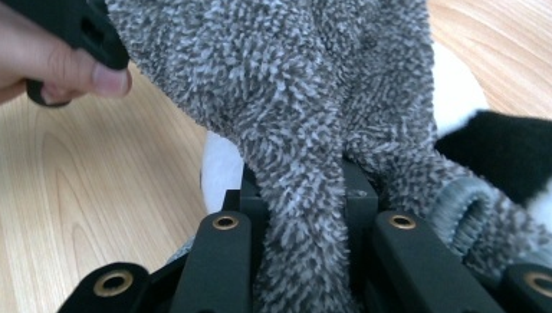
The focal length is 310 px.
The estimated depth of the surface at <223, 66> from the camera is 7.9 cm.
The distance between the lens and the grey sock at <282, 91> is 7.8 cm.
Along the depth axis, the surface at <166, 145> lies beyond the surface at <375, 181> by 13.7 cm.
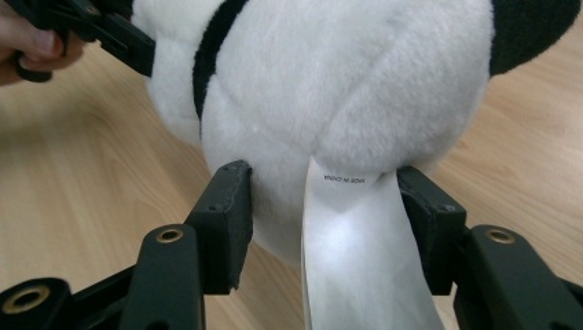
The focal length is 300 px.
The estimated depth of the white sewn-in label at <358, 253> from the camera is 7.5 cm.
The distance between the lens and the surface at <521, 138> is 22.8 cm.
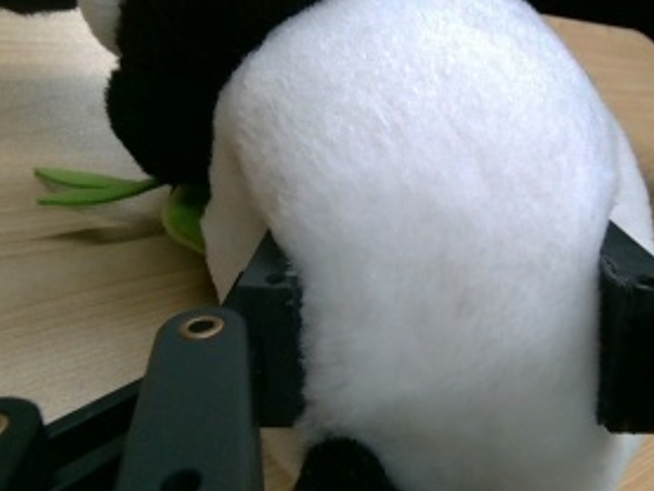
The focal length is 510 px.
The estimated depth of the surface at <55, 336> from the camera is 15.0 cm.
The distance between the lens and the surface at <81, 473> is 6.6 cm.
